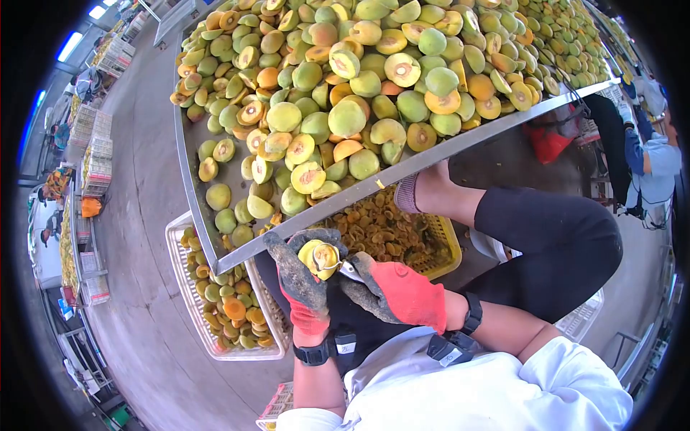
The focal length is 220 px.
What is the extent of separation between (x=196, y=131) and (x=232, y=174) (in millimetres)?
205

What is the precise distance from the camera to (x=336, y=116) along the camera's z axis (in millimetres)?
304

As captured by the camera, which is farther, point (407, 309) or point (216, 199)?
point (216, 199)

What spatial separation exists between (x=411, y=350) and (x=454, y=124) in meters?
0.393

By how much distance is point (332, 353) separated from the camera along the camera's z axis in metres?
0.289

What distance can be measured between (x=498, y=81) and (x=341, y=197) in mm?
366

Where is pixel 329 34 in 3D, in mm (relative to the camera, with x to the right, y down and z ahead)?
(-40, -333, 276)

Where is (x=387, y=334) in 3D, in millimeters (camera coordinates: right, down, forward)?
(77, 244, 445)

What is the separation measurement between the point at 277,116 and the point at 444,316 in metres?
0.379

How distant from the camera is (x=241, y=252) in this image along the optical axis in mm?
375

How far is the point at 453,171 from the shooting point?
2.586 feet

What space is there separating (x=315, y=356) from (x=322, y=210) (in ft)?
0.742

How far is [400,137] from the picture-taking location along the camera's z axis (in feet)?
1.095

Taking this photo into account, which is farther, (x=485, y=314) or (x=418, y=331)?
(x=418, y=331)

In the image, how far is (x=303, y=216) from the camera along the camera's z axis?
0.360m

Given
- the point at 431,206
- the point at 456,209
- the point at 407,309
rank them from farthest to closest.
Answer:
the point at 431,206, the point at 456,209, the point at 407,309

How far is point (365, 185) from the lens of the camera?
351 millimetres

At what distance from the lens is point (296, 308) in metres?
0.266

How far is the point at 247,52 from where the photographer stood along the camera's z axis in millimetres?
337

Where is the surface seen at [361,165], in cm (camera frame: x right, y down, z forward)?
(1.4, -9.6, 35.1)

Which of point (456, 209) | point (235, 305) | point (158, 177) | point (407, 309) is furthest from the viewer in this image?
point (158, 177)

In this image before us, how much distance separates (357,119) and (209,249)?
1.228 ft
